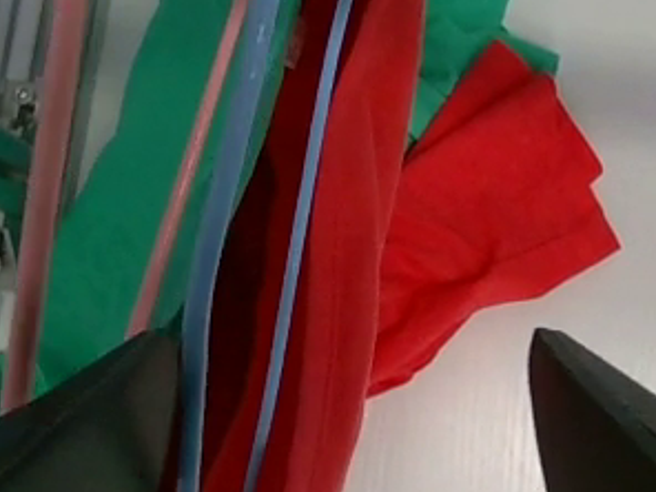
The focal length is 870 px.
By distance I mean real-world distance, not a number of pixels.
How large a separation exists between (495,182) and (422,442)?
15.4 centimetres

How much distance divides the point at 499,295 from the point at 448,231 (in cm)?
4.6

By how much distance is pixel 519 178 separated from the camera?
0.47 meters

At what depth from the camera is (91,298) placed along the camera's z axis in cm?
50.4

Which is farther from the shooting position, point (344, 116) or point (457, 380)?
point (457, 380)

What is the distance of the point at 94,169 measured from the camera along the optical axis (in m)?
0.53

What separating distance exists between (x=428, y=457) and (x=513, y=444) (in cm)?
4.9

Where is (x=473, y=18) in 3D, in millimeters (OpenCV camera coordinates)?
(85, -133, 506)

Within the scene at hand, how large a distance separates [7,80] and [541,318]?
0.33 metres

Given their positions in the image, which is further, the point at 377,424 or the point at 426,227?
the point at 377,424

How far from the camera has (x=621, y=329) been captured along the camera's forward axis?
1.622ft

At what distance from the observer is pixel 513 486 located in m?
0.49

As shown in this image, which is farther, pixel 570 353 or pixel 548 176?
pixel 548 176

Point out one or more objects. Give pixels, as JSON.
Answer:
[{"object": "green garment", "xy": [145, 187]}, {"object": "blue hanger", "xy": [209, 240]}, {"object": "pink hanger", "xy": [56, 98]}]

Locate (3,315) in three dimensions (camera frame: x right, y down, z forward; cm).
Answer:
(-18.4, 4.0, 50.0)

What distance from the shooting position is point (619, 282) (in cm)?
49.7

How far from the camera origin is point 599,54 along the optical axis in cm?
51.3

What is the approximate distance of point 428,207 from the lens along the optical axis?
46.3cm
